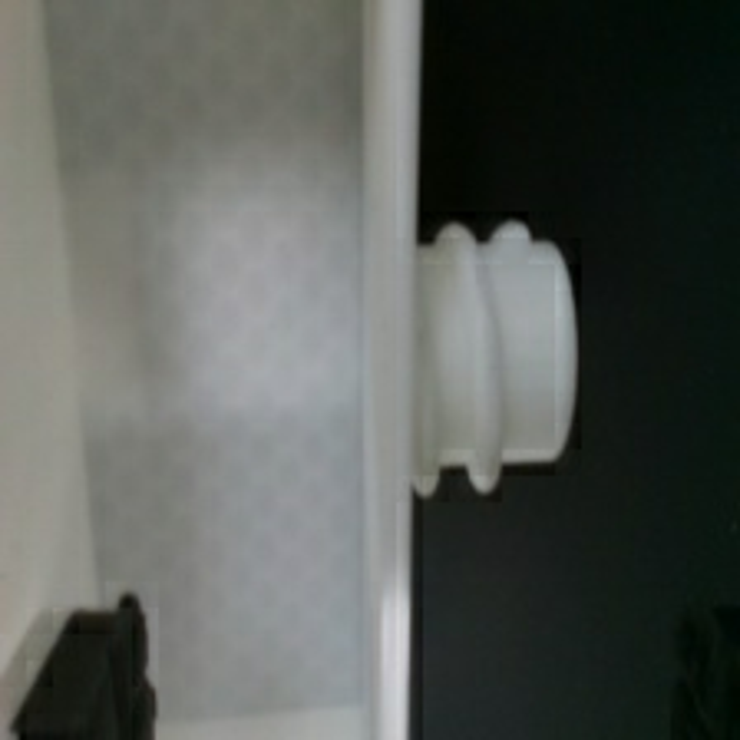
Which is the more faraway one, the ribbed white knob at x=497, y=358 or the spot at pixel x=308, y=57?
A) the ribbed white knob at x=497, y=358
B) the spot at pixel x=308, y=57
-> B) the spot at pixel x=308, y=57
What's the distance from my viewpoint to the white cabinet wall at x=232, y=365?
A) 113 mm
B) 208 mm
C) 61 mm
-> A) 113 mm
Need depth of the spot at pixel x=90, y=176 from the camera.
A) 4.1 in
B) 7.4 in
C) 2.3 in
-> A) 4.1 in
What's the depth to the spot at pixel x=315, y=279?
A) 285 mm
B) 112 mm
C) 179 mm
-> B) 112 mm
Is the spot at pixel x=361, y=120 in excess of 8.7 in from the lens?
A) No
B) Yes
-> A) No
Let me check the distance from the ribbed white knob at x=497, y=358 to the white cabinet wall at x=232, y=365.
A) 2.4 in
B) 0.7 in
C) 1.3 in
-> A) 2.4 in
